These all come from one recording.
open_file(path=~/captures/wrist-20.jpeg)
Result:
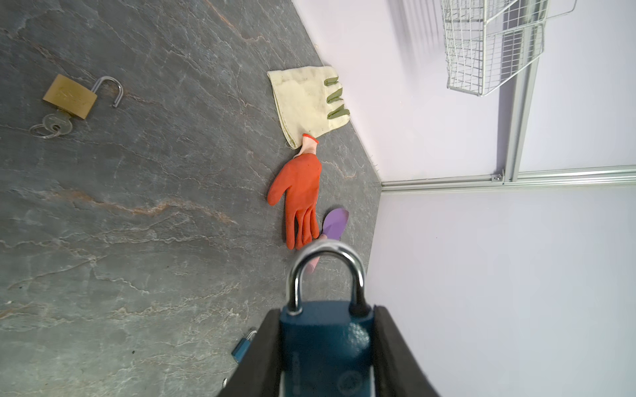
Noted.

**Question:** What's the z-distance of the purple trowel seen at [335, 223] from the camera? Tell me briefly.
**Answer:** About 53.6 cm from the camera.

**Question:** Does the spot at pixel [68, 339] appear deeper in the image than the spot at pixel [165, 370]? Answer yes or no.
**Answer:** No.

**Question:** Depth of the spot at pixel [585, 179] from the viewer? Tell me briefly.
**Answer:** 59.9 cm, roughly.

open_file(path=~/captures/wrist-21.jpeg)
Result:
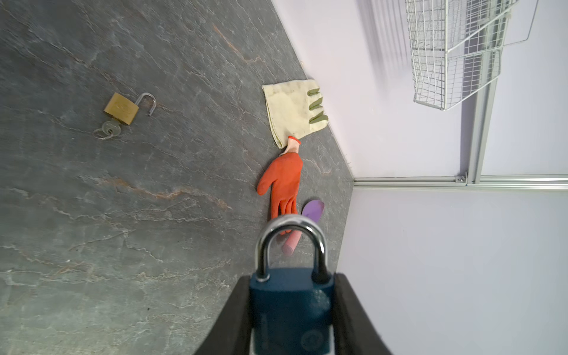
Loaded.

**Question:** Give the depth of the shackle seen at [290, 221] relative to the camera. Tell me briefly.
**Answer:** Somewhere near 9.0 cm.

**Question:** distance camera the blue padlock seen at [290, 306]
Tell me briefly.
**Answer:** 8.3 cm, roughly.

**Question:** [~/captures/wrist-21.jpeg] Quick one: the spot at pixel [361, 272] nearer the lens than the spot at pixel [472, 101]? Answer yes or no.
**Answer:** No.

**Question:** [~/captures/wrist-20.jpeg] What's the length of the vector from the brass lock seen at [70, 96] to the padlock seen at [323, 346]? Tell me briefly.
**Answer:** About 26.7 cm, straight-line.

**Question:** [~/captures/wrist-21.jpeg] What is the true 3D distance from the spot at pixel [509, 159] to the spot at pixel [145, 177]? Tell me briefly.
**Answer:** Estimated: 89.2 cm.

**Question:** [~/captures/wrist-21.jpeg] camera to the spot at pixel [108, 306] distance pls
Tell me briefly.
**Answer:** 21.7 cm or so.

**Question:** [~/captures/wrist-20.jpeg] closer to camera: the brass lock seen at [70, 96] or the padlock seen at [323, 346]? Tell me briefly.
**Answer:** The padlock, I think.

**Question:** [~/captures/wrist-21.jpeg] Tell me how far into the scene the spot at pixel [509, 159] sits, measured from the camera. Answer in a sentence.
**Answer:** I'd say 58.1 cm.

